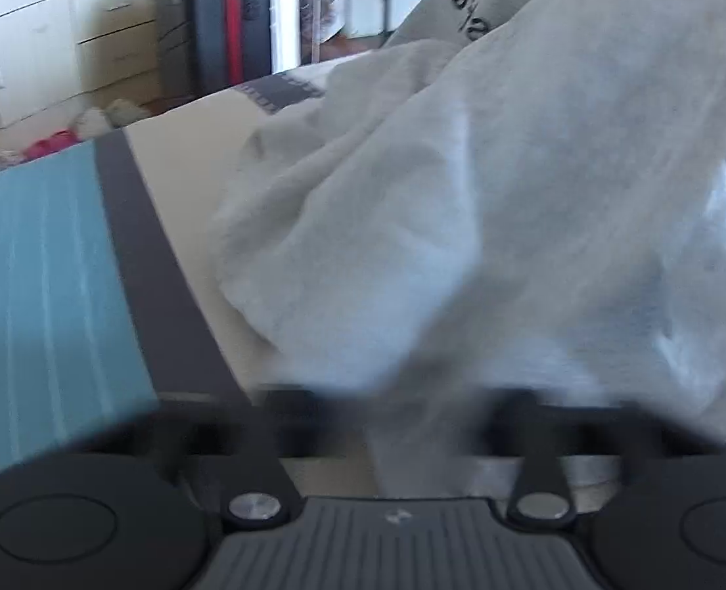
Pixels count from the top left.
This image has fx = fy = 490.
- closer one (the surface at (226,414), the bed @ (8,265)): the surface at (226,414)
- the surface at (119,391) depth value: 197 millimetres
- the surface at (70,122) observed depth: 1407 millimetres
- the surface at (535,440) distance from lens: 79 millimetres
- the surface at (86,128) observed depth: 1334 millimetres
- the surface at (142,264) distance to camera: 262 millimetres
